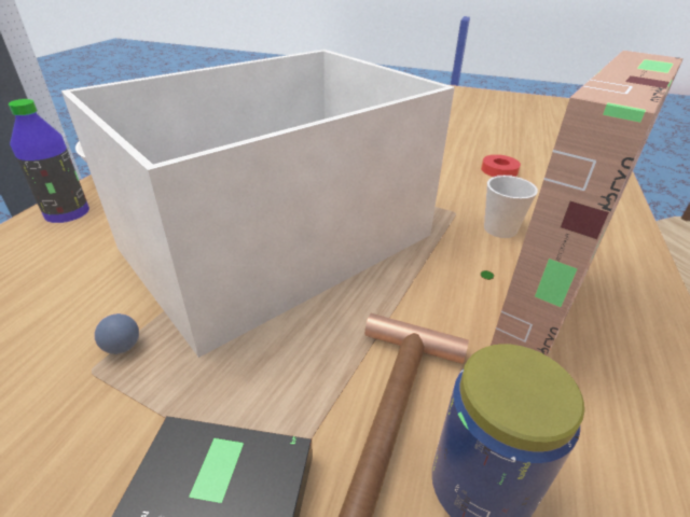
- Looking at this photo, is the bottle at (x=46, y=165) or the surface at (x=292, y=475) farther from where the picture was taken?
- The bottle at (x=46, y=165)
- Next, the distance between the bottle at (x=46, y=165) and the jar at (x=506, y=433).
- Approx. 68.5cm
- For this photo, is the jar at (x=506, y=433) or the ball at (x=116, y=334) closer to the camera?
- The jar
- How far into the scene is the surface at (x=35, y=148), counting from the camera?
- Approx. 61.2cm
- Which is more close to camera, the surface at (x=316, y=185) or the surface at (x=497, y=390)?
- The surface at (x=497, y=390)
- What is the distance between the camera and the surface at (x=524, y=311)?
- Approx. 42.7cm
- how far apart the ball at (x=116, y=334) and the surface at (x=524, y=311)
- Approx. 41.1cm
